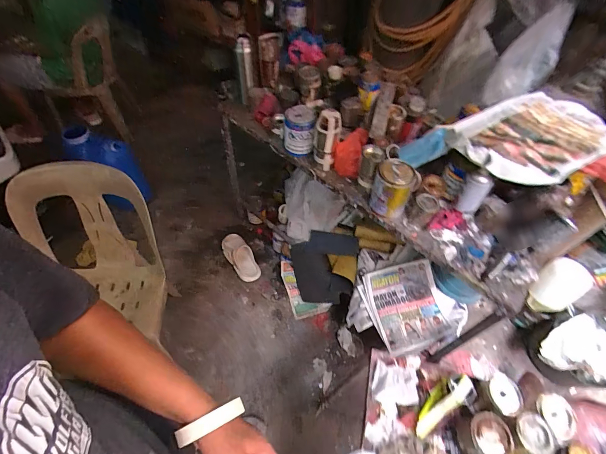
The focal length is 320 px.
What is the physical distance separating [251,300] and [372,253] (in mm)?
619

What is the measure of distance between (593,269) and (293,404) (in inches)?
53.32

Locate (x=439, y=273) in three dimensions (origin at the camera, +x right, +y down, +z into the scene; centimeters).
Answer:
(56.5, 19.2, 131.5)

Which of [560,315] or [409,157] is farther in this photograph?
[560,315]

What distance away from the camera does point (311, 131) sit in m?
1.01

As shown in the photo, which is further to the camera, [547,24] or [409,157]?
[547,24]

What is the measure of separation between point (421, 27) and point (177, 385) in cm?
166.2

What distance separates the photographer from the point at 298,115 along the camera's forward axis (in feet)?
3.37

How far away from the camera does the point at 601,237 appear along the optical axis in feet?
4.30

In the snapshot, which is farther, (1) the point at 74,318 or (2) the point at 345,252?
(2) the point at 345,252

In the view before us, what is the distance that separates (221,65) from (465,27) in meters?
1.44

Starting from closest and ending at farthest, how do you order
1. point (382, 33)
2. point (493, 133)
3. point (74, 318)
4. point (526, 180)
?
1. point (74, 318)
2. point (526, 180)
3. point (493, 133)
4. point (382, 33)

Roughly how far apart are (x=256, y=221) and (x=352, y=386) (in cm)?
96.9

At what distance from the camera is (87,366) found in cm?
37.8

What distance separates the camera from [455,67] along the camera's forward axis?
1344 millimetres

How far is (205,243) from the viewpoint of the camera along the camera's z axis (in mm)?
1656

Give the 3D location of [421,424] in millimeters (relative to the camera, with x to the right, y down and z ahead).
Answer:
(239, 396, 639)

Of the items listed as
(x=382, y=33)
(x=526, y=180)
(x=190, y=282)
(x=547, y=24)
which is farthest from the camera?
(x=190, y=282)

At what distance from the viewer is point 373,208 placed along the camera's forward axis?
3.098 feet

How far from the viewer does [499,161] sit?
0.83 metres

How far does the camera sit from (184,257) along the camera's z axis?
165.0 cm

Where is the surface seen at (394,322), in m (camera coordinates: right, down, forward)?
(0.358, 0.375, 1.252)

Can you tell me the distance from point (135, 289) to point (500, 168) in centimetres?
122.2
